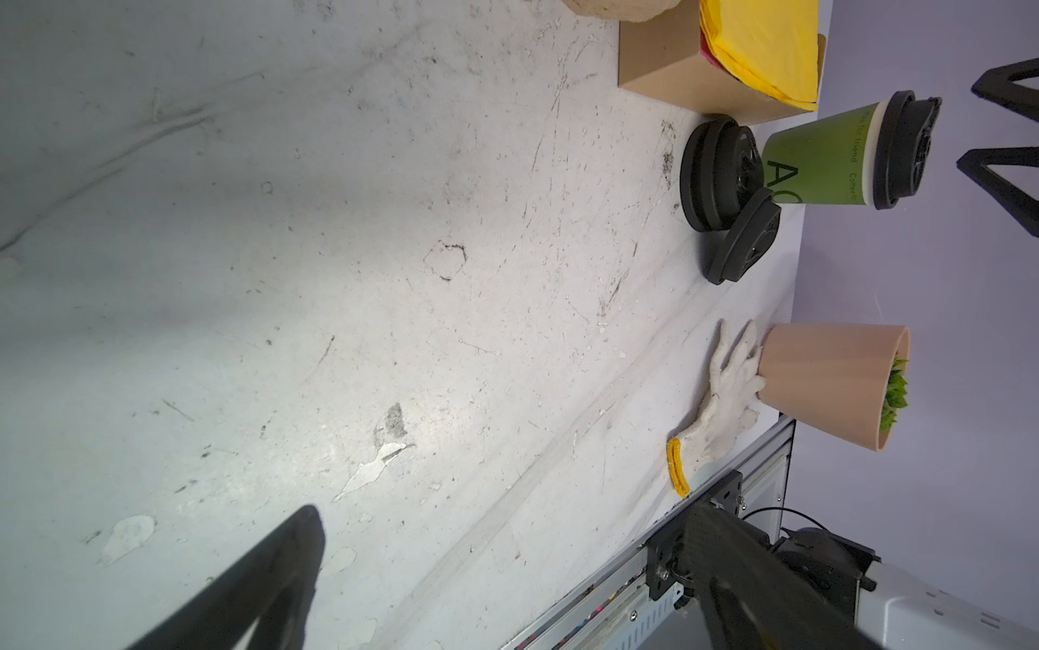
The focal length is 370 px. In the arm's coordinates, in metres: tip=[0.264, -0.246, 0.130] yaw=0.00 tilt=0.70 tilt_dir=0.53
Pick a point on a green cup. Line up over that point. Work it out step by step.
Green cup: at (849, 158)
Spot straight below the gripper: (373, 401)
Error right in the image: about 0.381 m
Error up in the image: about 0.147 m
Image right, in the arm's axes = (cos(yaw), sin(yaw)) = (cos(0.00), sin(0.00)) = (1.000, 0.000)
Image up, in the arm's axes = (-sin(yaw), cos(yaw)) = (0.000, 1.000)
Move = error right * image right + error up * image up = 0.381 * (1.000, 0.000) + 0.147 * (0.000, 1.000) = (0.381, 0.147) m
Goal = tip + move = (0.264, -0.246) + (0.381, 0.147) = (0.645, -0.099) m
Length of the move = sqrt(0.381^2 + 0.147^2) = 0.408 m
Lined up to begin with (within 0.02 m)? 0.408 >= 0.02, so no
